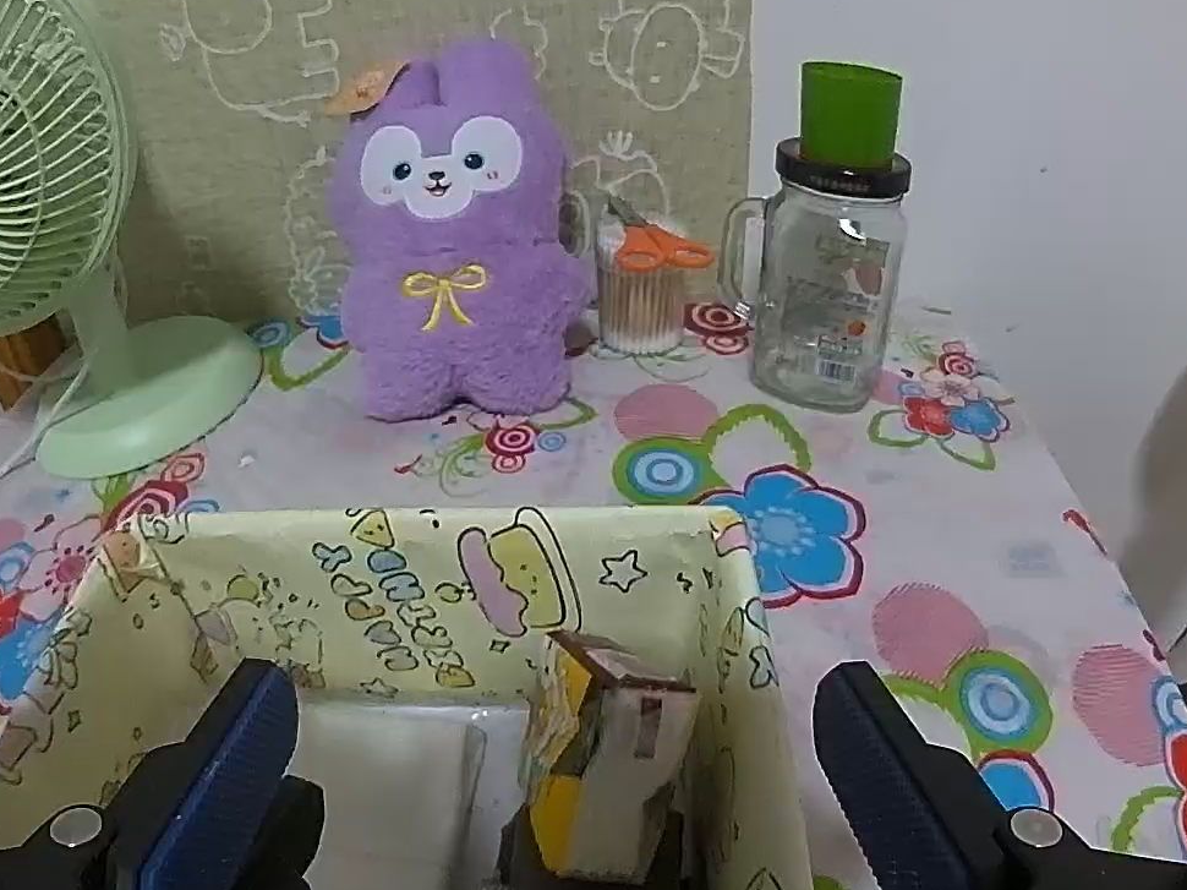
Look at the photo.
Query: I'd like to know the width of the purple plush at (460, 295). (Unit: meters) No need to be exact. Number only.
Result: 0.12
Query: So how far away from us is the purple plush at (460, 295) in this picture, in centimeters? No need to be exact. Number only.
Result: 38
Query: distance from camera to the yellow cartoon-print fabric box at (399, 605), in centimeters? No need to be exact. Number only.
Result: 23
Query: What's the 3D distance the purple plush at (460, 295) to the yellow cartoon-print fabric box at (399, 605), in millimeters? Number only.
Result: 204
